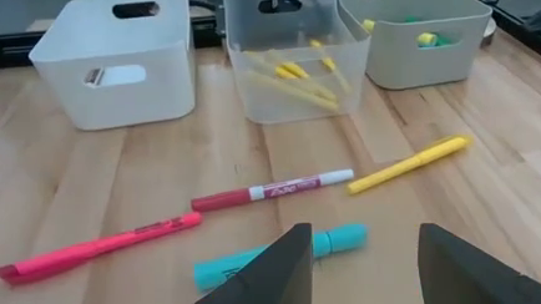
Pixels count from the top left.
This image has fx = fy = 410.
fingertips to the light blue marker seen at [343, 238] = 18 centimeters.
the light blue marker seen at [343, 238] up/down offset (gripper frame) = Down by 9 centimeters.
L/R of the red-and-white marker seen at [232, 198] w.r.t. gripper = Left.
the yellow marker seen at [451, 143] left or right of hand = Right.
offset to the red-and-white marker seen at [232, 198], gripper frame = Left by 9 centimeters, down by 8 centimeters, forward by 20 centimeters.
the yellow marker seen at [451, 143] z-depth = 37 centimeters.
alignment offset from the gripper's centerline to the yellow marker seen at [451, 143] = Right by 10 centimeters, down by 5 centimeters.
